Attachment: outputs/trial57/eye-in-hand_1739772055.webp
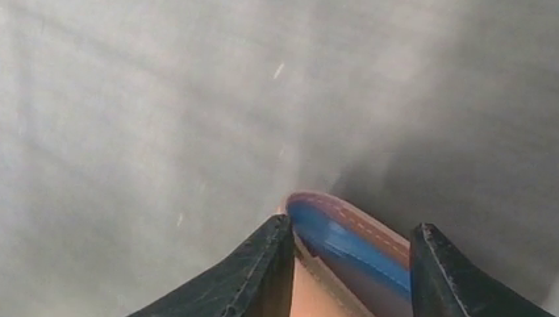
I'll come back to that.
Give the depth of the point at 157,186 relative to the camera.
23.4 cm

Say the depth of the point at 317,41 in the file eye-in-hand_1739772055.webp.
16.2 cm

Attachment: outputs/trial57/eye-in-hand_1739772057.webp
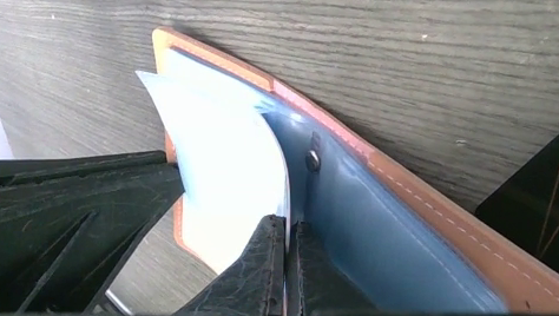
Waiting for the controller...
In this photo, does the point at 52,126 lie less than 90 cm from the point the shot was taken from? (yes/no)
yes

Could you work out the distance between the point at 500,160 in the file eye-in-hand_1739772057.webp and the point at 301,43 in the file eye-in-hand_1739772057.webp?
6.1 cm

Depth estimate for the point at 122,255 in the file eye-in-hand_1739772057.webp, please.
20.5 cm

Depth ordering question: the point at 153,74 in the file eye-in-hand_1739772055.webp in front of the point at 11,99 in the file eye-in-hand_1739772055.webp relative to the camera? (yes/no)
yes

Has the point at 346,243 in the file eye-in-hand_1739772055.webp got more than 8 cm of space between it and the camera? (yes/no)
yes

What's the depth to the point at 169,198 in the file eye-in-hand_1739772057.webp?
20.8 cm

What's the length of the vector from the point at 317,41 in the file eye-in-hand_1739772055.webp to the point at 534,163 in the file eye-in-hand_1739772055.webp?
6.9 cm

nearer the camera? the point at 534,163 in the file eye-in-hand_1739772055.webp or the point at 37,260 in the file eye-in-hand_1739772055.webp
the point at 534,163 in the file eye-in-hand_1739772055.webp

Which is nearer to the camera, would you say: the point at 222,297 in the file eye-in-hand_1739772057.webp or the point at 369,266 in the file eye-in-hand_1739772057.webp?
the point at 222,297 in the file eye-in-hand_1739772057.webp

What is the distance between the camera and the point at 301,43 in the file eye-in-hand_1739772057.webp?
13.7 cm

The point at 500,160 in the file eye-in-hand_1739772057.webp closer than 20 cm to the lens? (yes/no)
yes

